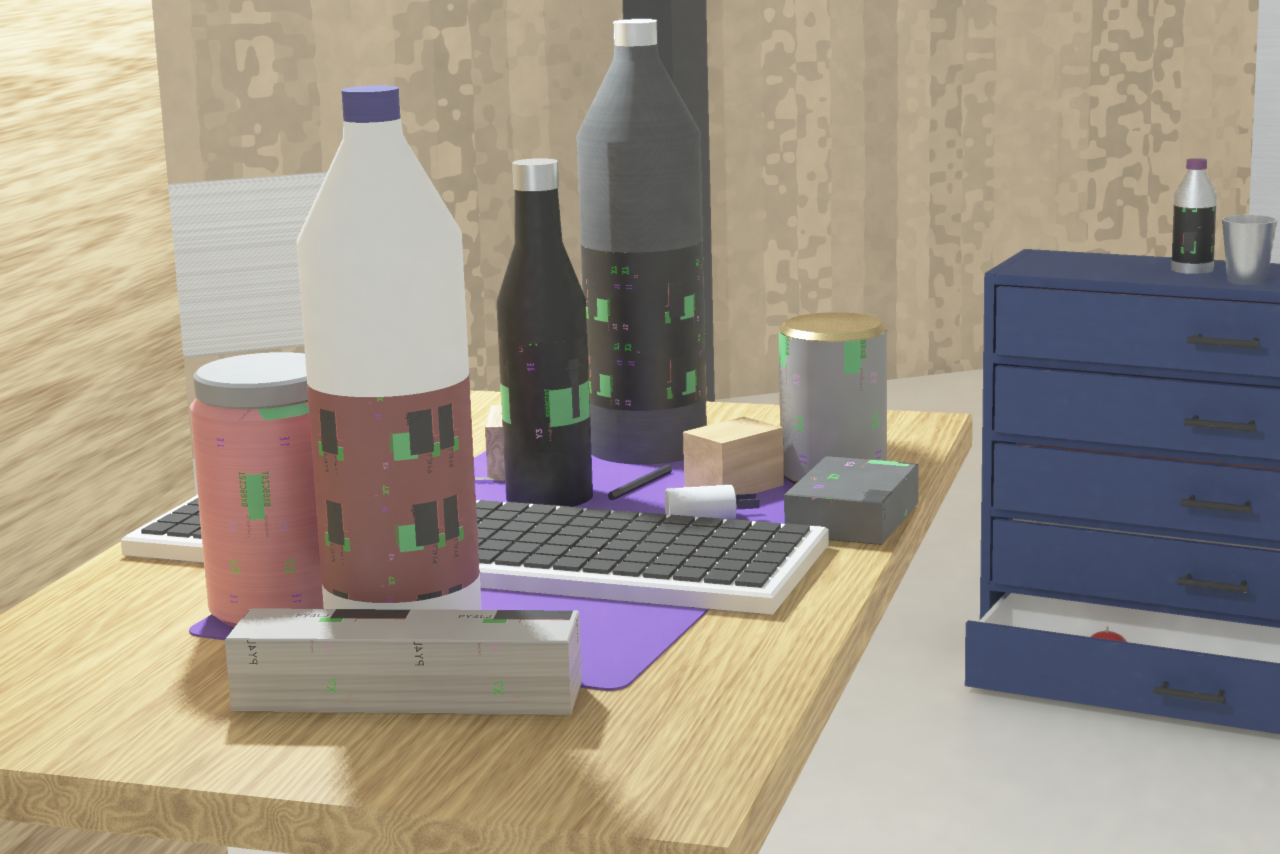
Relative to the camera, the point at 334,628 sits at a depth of 111 cm.
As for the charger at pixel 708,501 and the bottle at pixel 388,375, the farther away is the charger.
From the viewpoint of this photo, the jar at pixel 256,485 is 119 cm away.
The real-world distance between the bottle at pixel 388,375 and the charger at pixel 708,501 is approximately 33 cm.
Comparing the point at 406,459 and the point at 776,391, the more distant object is the point at 776,391.
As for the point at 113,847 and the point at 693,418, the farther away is the point at 113,847.
